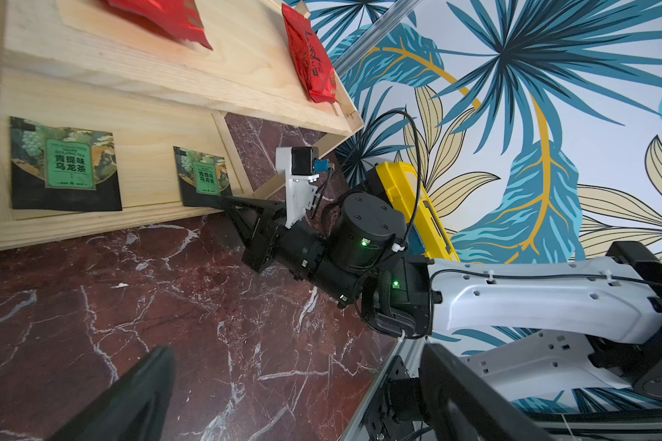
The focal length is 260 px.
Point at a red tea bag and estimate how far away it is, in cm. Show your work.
Position in the image: (314, 68)
Edges: (292, 59), (322, 46)
Apparent size = √((322 − 292)² + (59 − 46)²) = 33 px
True size ≈ 3.5 cm
Depth = focal length × true size / apparent size = 260 × 3.5 / 33 = 27.6 cm
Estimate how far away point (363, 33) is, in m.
0.766
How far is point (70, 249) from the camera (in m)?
0.251
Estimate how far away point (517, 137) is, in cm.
60.8
